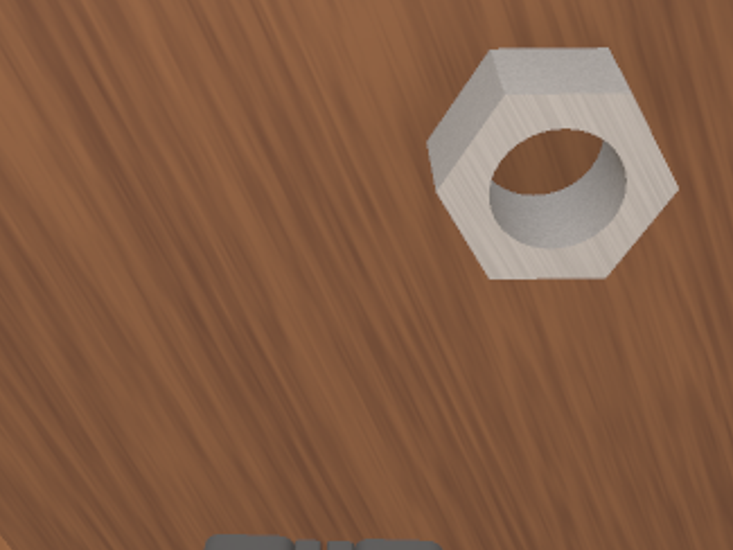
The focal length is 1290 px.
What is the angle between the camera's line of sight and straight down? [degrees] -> 33 deg
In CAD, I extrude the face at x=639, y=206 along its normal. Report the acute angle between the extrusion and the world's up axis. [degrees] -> 0 deg
